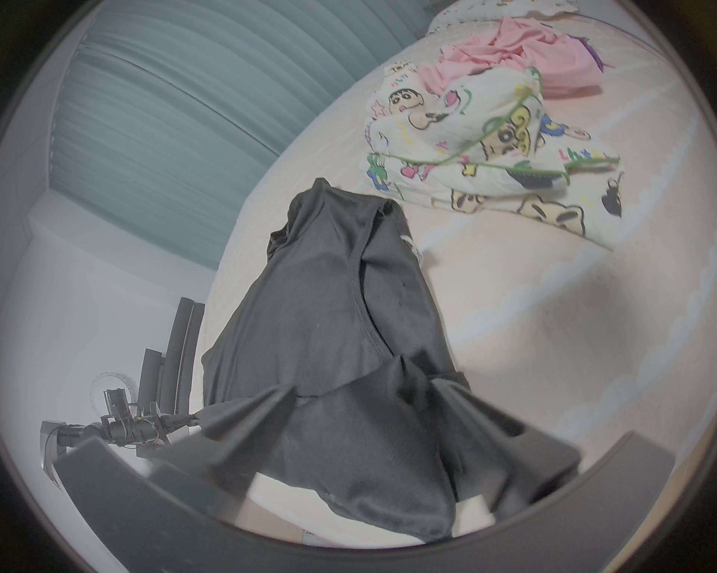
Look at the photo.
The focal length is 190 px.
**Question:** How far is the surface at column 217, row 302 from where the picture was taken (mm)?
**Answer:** 605 mm.

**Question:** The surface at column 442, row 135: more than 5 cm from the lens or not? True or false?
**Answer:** True.

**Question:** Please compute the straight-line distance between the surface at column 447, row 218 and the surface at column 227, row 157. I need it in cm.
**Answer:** 176.7 cm.

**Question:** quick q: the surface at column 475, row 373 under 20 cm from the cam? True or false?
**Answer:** True.

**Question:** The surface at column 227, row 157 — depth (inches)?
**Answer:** 45.5 in.

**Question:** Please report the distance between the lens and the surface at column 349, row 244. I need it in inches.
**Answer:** 8.0 in.

